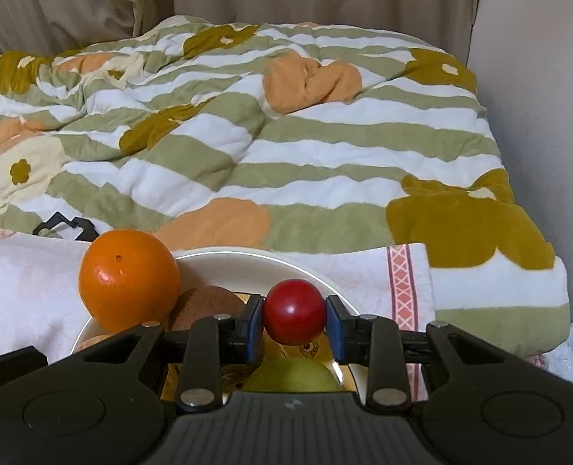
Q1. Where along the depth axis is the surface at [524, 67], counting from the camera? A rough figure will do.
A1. 0.57 metres

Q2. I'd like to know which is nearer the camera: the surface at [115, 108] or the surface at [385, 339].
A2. The surface at [385, 339]

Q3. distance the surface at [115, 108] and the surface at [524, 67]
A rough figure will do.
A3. 1.01 metres

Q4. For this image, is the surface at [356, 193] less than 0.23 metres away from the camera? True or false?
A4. False

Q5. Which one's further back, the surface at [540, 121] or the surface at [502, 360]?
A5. The surface at [540, 121]

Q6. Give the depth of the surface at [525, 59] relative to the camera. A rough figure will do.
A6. 0.56 metres

